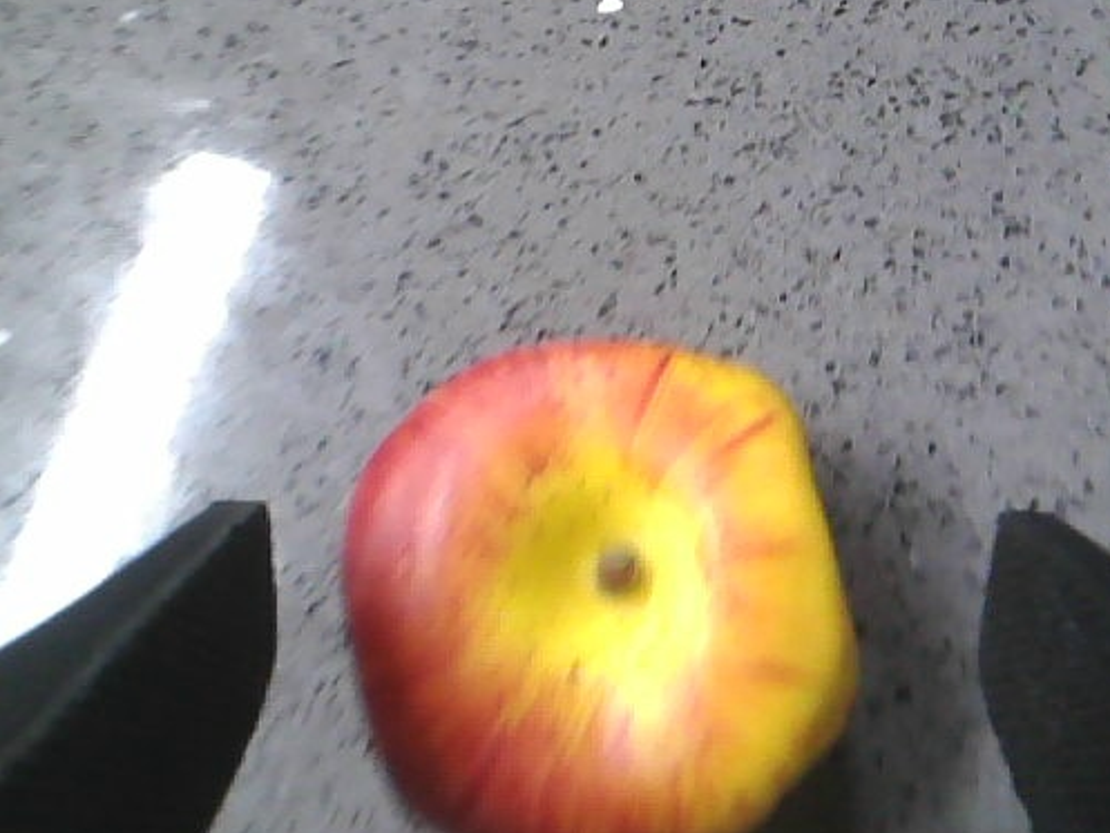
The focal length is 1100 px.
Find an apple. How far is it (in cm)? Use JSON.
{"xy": [604, 630], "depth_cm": 13.5}
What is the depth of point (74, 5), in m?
0.233
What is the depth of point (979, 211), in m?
0.218
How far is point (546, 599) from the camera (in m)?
0.136
